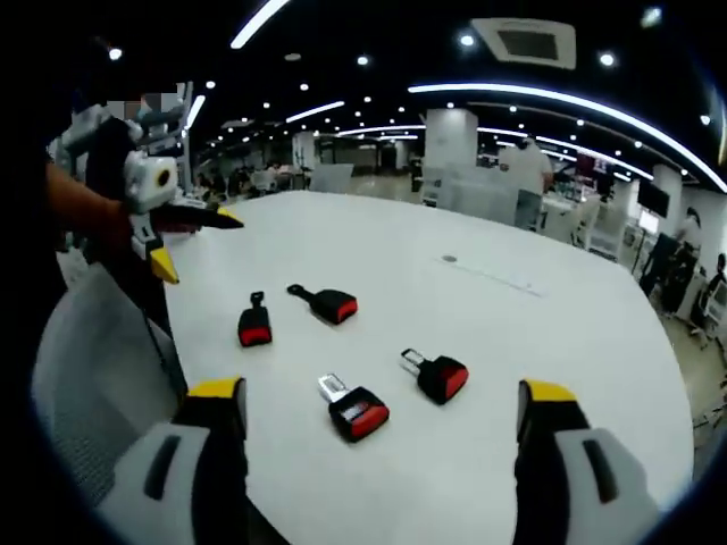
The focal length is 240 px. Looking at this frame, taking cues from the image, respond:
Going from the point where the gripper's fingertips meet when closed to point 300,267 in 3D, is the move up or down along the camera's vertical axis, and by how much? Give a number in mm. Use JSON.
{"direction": "up", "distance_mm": 88}

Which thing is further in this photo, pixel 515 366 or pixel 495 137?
pixel 495 137

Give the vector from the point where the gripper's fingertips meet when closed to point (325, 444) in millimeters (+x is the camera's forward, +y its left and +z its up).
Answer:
(71, 50, -105)

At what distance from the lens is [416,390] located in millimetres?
261

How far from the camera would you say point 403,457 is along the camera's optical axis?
18.6 centimetres

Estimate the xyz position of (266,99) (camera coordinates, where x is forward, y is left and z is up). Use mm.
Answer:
(3842, 2338, 3988)

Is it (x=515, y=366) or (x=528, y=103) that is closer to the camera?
(x=515, y=366)

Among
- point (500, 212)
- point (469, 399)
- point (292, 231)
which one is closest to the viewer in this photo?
point (469, 399)

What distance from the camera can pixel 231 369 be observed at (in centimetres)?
26.8

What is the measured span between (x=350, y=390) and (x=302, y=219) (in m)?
0.820

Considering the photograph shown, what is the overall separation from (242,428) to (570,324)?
53.4 cm

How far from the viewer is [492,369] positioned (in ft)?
0.926

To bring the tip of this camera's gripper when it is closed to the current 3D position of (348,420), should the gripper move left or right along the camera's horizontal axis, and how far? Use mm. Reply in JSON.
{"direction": "left", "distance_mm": 26}

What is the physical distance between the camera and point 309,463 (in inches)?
6.86

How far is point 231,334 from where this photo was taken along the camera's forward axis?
0.330 m

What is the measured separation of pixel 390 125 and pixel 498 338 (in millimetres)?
6668

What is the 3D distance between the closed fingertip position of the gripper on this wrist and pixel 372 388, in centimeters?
15.4

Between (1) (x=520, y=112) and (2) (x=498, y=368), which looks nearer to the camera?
(2) (x=498, y=368)

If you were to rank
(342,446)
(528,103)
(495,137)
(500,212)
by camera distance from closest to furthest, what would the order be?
(342,446)
(500,212)
(528,103)
(495,137)

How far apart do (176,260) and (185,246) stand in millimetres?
132

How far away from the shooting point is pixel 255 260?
0.581 metres

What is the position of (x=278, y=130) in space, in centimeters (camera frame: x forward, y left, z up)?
(552.5, 264.4, 424.2)

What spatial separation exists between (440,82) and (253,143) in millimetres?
5089

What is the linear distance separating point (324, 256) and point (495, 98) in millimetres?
5109

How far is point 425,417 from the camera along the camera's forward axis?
0.227m

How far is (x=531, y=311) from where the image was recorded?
39.8 centimetres

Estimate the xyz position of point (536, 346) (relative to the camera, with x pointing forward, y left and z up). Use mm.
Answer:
(312, -269, -111)
